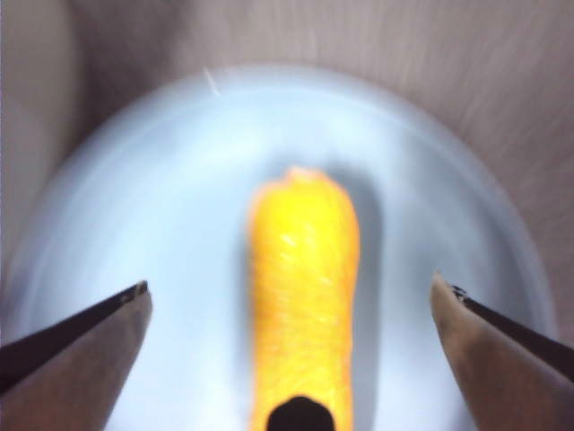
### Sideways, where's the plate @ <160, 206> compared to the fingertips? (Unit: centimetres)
5.8 cm to the left

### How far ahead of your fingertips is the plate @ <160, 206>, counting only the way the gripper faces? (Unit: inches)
2.1 in

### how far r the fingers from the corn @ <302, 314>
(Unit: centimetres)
0.9 cm

